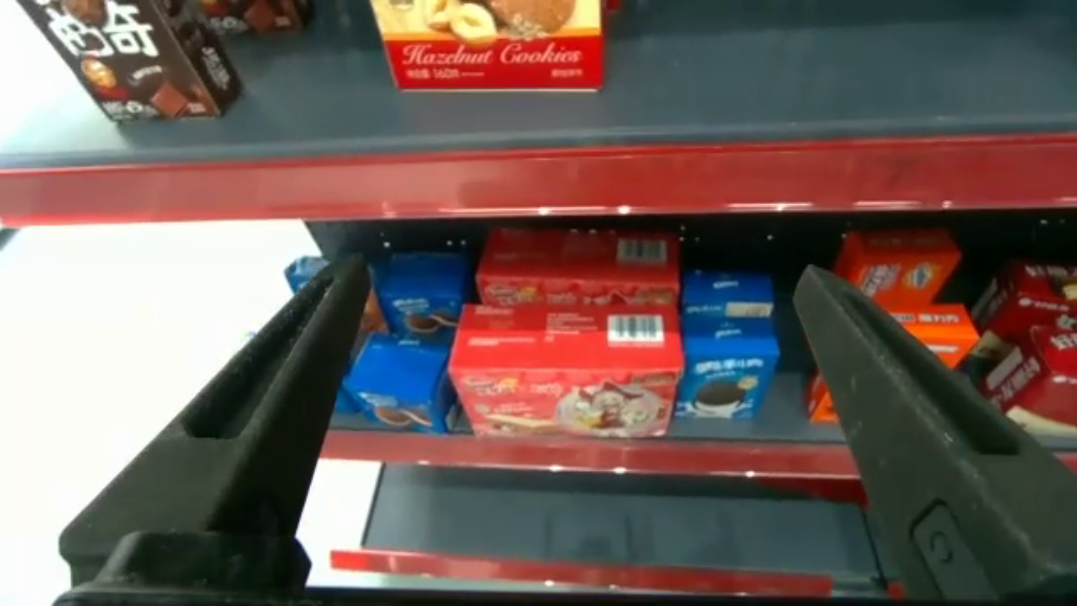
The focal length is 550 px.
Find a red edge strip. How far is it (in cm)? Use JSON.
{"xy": [960, 174], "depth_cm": 30.1}
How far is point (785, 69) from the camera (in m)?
0.355
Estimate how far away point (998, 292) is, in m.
0.612
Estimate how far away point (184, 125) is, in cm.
39.3
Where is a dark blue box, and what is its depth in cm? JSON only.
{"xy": [731, 344], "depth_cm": 56.6}
